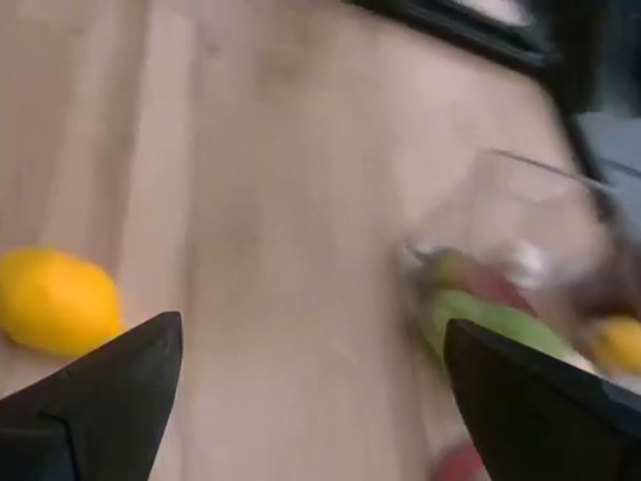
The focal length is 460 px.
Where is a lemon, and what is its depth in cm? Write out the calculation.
Location: (53, 299)
Edges: (55, 249), (55, 355)
Size in pixels = 355 - 249 = 106 px
Physical size ≈ 5.3 cm
Distance = focal length · physical size / size in pixels = 460 · 5.3 / 106 = 23.0 cm
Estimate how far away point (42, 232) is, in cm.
27.1
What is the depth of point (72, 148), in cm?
30.4
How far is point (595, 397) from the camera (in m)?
0.068
